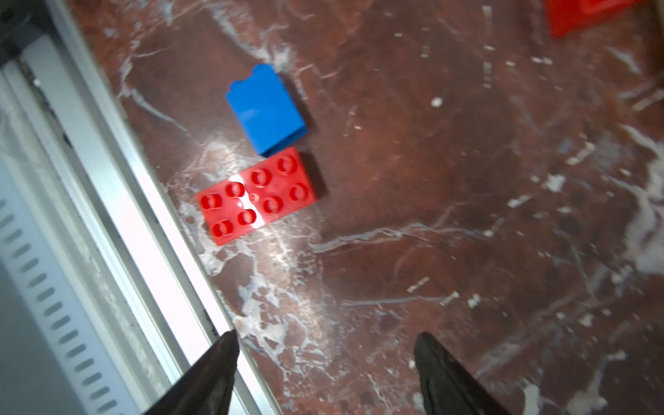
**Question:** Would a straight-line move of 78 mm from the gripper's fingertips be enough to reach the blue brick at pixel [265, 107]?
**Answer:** nope

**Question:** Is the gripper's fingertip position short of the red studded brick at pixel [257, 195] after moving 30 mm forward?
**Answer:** yep

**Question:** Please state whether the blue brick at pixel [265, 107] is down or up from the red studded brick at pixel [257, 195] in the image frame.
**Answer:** up

